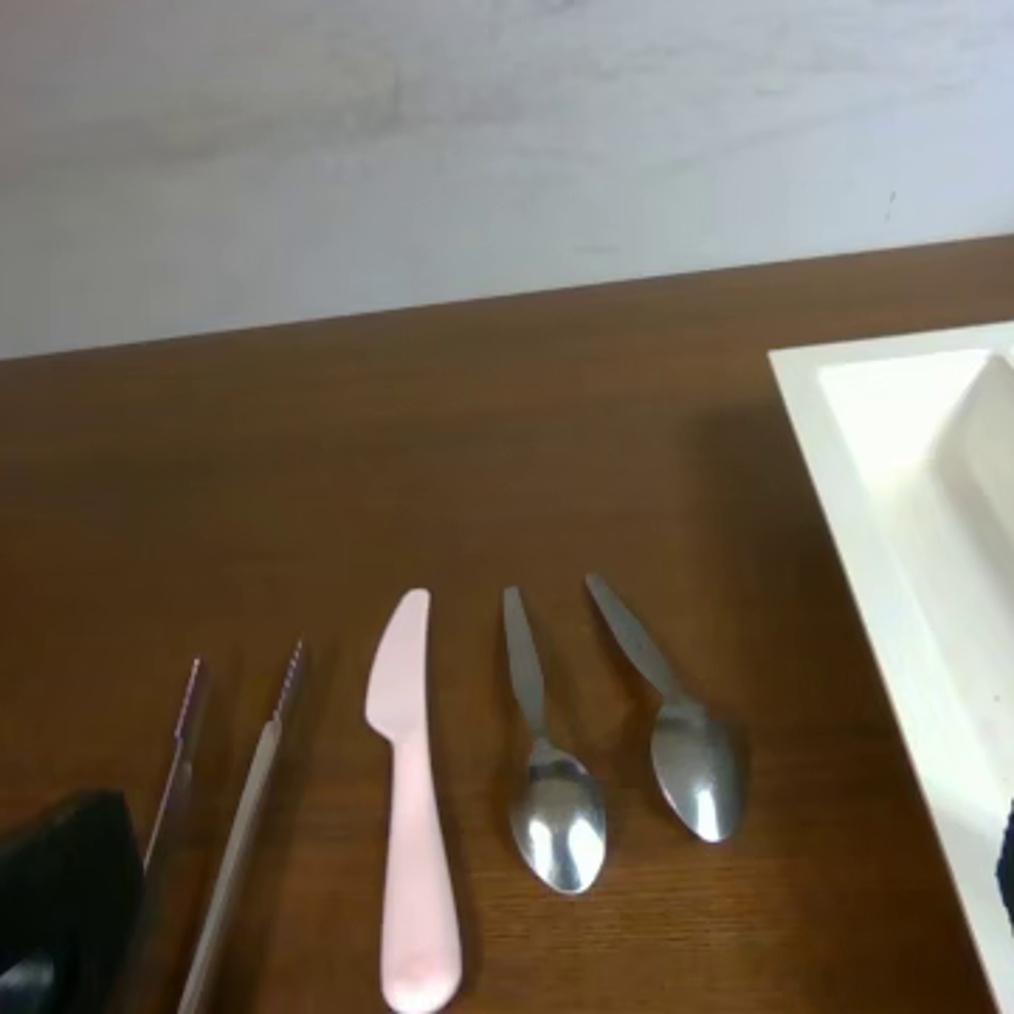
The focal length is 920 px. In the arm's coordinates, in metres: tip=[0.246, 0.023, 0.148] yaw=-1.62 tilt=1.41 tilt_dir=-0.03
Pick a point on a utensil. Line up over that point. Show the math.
Utensil: pixel (691, 742)
Going straight down, the gripper lands: below the image
Error right in the image ~ 0.016 m
Error up in the image ~ 0.129 m
Image right, in the arm's axes = (cos(yaw), sin(yaw)) = (cos(-1.62), sin(-1.62)) = (-0.049, -0.999)
Image up, in the arm's axes = (-sin(yaw), cos(yaw)) = (0.999, -0.049)
Move = error right * image right + error up * image up = 0.016 * (-0.049, -0.999) + 0.129 * (0.999, -0.049) = (0.128, -0.022) m
Target = tip + move = (0.246, 0.023) + (0.128, -0.022) = (0.374, 0.001) m
Length of the move = sqrt(0.128**2 + (-0.022)**2) = 0.130 m
Lined up before moving (within 0.02 m)? 0.130 >= 0.02, so no
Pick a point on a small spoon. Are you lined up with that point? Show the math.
Small spoon: pixel (559, 806)
Going straight down, the gripper lands: below the image
Error right in the image ~ -0.025 m
Error up in the image ~ 0.110 m
Image right, in the arm's axes = (cos(yaw), sin(yaw)) = (cos(-1.62), sin(-1.62)) = (-0.049, -0.999)
Image up, in the arm's axes = (-sin(yaw), cos(yaw)) = (0.999, -0.049)
Move = error right * image right + error up * image up = -0.025 * (-0.049, -0.999) + 0.110 * (0.999, -0.049) = (0.111, 0.020) m
Target = tip + move = (0.246, 0.023) + (0.111, 0.020) = (0.357, 0.043) m
Length of the move = sqrt(0.111**2 + 0.020**2) = 0.113 m
Lined up (within 0.02 m)? 0.113 >= 0.02, so no
